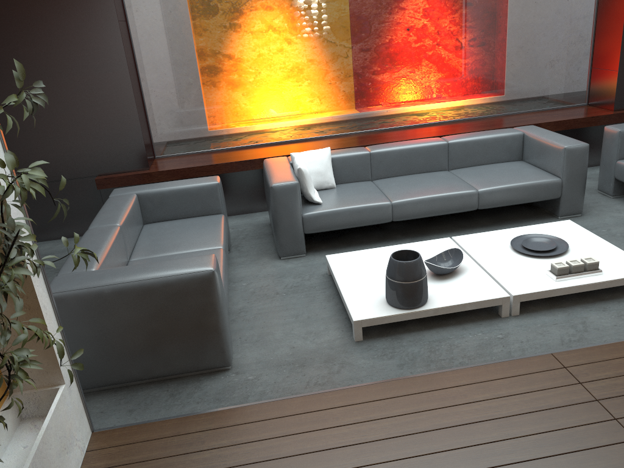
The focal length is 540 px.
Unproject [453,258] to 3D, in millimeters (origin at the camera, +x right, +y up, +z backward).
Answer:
(991, -173, -3797)

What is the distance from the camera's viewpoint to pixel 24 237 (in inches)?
77.9

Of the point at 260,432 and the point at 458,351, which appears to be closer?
the point at 260,432

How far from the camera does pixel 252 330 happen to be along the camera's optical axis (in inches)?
140

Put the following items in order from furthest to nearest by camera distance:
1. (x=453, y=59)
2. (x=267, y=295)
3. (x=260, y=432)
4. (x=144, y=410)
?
(x=453, y=59) → (x=267, y=295) → (x=144, y=410) → (x=260, y=432)

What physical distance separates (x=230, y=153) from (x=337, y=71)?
143 cm

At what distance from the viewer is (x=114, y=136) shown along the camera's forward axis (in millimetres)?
5211

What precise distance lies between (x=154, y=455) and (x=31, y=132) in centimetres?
373

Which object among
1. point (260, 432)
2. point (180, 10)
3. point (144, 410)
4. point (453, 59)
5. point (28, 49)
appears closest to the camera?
point (260, 432)

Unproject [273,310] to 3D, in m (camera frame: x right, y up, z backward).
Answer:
(-0.27, -0.53, -3.77)

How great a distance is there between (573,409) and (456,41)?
14.4ft

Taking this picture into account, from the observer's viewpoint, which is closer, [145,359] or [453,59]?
[145,359]

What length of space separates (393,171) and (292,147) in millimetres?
1189

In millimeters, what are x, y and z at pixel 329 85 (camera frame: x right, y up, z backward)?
(187, 1595, -5809)

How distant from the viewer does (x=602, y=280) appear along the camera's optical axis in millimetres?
3433

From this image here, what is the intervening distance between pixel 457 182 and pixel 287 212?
1567 millimetres

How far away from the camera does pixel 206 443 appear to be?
261 centimetres

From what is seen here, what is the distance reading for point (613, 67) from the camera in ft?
19.0

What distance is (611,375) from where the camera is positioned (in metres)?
2.80

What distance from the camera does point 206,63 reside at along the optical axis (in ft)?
18.2

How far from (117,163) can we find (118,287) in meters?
2.77

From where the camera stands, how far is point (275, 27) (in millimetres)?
5521

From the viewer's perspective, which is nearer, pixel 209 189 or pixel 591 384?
pixel 591 384
